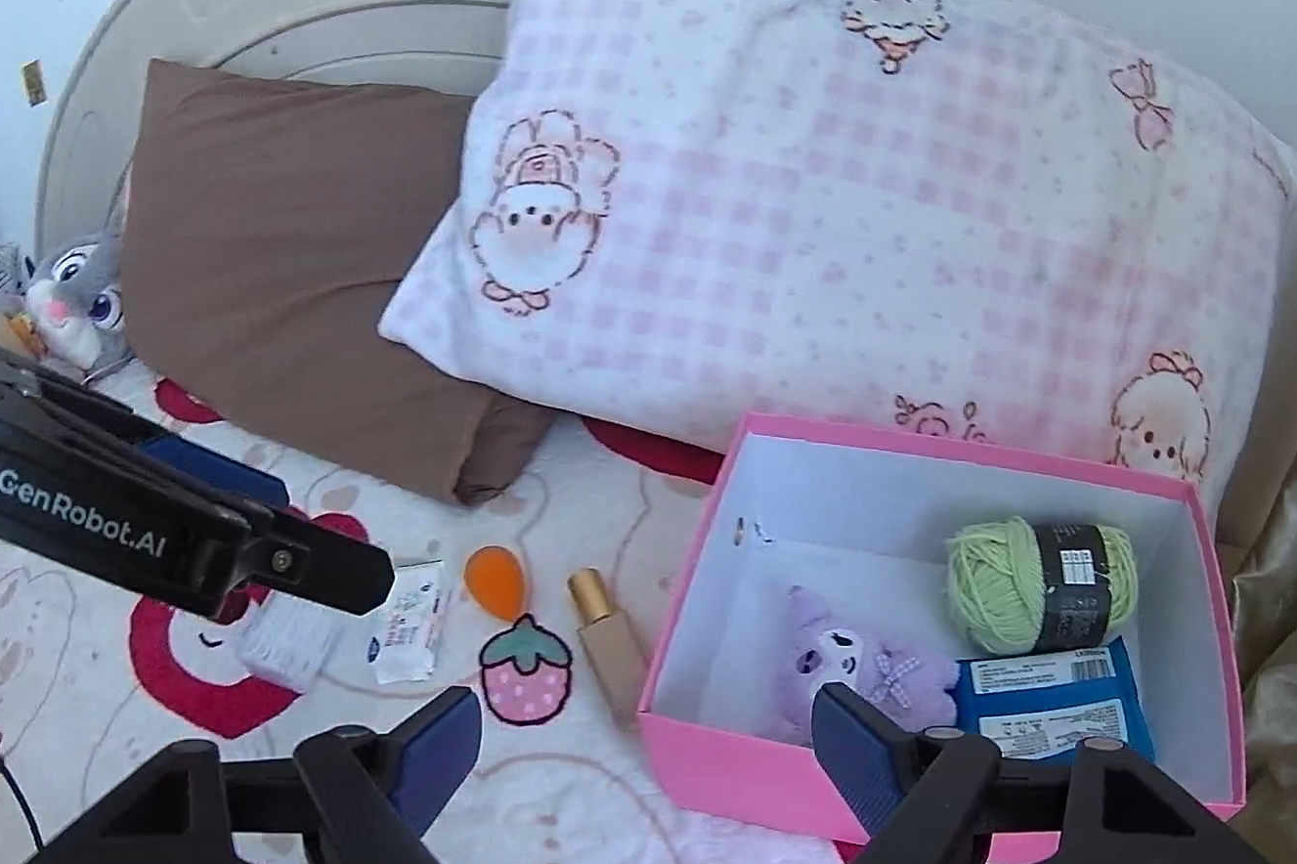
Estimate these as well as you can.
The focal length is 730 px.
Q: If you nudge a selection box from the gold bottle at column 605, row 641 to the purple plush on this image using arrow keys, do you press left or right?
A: Right.
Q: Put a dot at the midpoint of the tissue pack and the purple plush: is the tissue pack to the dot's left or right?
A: Left.
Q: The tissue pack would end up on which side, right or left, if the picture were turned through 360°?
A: Left.
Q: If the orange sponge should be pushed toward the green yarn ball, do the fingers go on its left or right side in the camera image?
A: Left.
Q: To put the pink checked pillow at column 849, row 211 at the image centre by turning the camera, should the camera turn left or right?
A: Right.
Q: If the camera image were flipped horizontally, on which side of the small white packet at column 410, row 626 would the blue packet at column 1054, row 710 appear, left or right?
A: Left.
